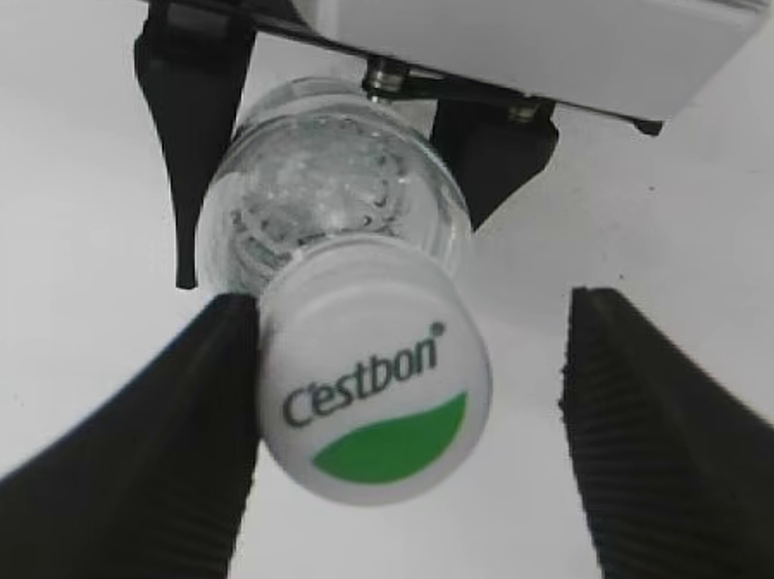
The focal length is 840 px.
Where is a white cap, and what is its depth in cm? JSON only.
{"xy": [376, 385], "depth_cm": 12.2}
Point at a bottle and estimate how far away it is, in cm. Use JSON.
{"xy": [333, 219], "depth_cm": 16.7}
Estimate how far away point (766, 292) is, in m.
0.315
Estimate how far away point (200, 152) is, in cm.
19.9
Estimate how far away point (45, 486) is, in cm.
7.4
